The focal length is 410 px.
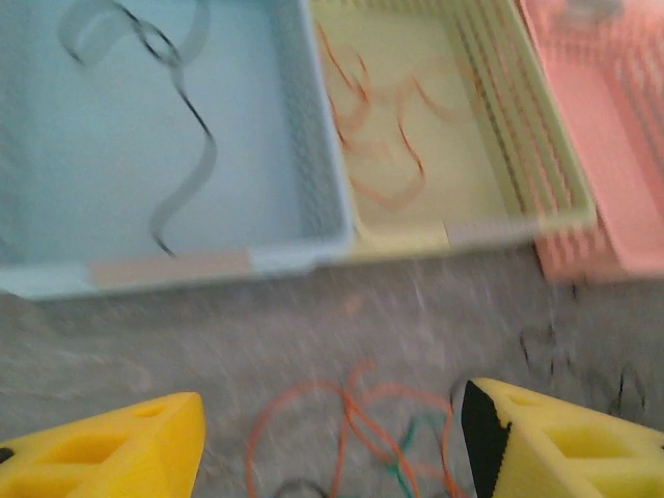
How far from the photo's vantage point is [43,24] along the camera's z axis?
32.1 centimetres

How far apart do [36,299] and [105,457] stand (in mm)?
239

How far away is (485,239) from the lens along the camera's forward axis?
282 mm

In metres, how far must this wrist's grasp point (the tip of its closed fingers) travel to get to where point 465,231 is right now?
0.21

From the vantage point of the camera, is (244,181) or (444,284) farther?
(444,284)

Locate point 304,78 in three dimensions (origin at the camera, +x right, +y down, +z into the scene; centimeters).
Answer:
(-1.7, -12.7, 30.1)

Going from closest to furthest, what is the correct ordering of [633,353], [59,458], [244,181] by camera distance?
[59,458]
[244,181]
[633,353]

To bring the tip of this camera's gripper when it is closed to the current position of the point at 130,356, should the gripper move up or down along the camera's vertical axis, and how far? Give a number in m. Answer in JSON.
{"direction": "down", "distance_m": 0.035}

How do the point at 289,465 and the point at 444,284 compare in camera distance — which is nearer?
the point at 289,465

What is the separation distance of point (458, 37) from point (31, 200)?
0.43m

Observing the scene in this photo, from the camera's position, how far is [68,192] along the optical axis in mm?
286

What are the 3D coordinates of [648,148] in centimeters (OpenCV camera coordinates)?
(37.4, -11.8, 47.0)

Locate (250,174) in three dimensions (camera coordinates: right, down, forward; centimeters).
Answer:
(-6.2, -6.1, 32.9)

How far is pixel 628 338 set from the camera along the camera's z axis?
392 mm

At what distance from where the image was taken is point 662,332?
408 millimetres

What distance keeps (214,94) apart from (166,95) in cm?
3.8

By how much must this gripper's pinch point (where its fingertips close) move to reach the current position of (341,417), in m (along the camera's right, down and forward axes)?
(0.010, 0.086, 0.198)

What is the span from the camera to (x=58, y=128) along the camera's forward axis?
0.30m

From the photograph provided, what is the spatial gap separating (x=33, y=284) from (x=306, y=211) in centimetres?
18.2

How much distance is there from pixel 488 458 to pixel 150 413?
67 millimetres

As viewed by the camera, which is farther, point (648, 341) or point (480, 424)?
point (648, 341)

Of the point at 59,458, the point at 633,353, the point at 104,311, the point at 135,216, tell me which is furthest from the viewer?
the point at 633,353

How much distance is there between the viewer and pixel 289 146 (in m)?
0.34

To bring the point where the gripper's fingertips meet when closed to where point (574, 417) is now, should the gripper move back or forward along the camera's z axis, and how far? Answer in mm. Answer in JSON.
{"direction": "back", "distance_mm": 22}

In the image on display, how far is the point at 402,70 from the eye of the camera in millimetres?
417

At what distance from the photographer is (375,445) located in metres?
0.29

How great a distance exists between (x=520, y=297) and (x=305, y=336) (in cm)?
20.5
